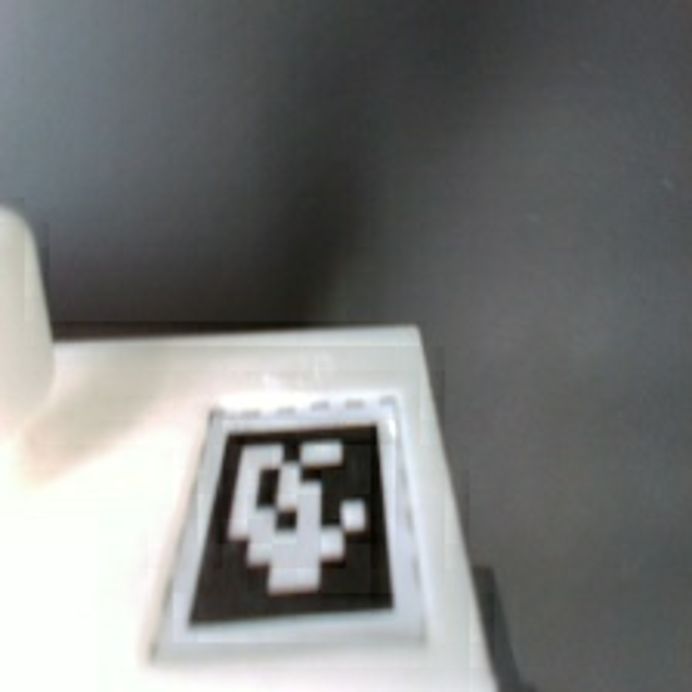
**Question:** How far back from the lens is the point at (295, 208)?
**Answer:** 10.9 centimeters.

**Question:** Could you tell me how far apart the point at (665, 279) and the point at (72, 332) really are?
**Answer:** 14.2 centimeters.

**Question:** How far would I have to move to get from the point at (653, 338) to the point at (54, 257) in a straight line?
**Answer:** 14.4 centimeters.

